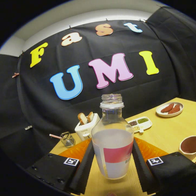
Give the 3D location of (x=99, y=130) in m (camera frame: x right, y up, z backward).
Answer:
(0.001, -0.047, -0.107)

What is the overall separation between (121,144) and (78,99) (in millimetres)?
702

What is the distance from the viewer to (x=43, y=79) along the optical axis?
757 millimetres

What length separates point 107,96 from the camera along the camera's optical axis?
0.113 metres

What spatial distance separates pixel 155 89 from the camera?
76.0 cm

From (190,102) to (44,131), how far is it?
1.426 m

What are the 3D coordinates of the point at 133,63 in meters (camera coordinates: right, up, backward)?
(0.327, 0.381, -0.743)

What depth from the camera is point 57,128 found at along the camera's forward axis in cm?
78.2

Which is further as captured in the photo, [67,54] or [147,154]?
[67,54]

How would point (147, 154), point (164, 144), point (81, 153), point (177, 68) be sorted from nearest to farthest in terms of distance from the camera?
point (147, 154) < point (81, 153) < point (164, 144) < point (177, 68)

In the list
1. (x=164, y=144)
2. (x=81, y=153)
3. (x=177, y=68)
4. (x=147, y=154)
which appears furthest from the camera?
(x=177, y=68)

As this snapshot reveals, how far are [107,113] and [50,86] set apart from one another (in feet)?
2.678

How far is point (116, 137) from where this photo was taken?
96 millimetres

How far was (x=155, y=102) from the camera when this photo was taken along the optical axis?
0.770 meters

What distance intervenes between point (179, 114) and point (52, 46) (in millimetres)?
1368

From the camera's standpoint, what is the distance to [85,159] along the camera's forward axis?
7.9 centimetres

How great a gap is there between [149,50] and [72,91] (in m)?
0.935

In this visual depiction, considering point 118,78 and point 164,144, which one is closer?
point 164,144

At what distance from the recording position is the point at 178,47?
0.531 meters

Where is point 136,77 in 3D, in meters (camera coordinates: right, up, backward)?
(0.346, 0.230, -0.752)

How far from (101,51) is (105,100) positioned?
0.802m

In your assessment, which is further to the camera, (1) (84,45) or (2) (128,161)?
(1) (84,45)

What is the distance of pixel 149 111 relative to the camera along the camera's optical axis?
64.6 cm
